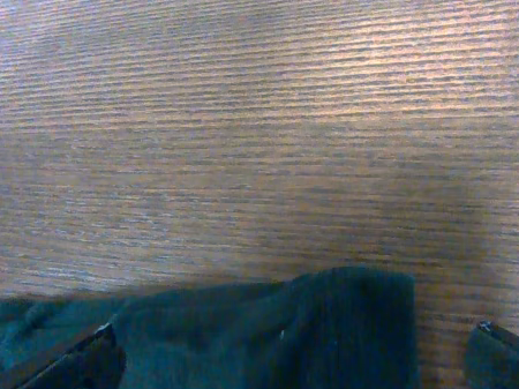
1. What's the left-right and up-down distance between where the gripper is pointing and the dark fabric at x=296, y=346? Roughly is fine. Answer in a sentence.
Go 0 cm to the right and 1 cm down.
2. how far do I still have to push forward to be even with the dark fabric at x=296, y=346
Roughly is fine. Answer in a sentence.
That'd be 1 cm.
